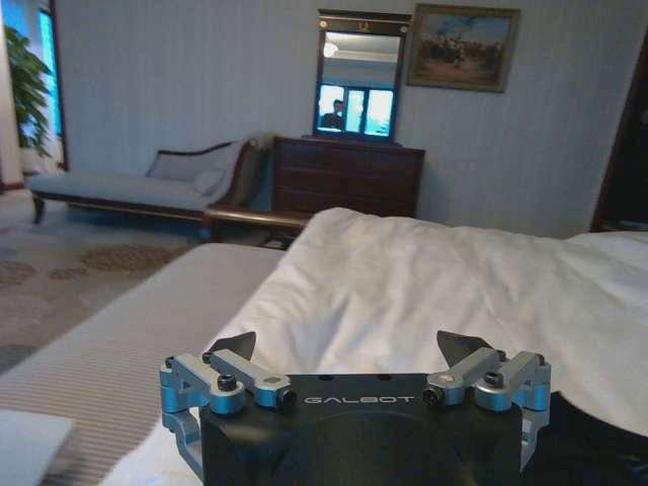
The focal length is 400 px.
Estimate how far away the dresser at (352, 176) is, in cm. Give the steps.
Actual size ≈ 110.3 cm
Edge pixels: (276, 173), (419, 179)
Apparent size = sqrt((419 - 276)^2 + (179 - 173)^2) = 143 px
Distance = focal length * actual size / apparent size = 400 * 110.3 / 143 = 308.5 cm
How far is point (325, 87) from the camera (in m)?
3.335
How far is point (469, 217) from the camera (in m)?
3.524
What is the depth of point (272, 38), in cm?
330.4
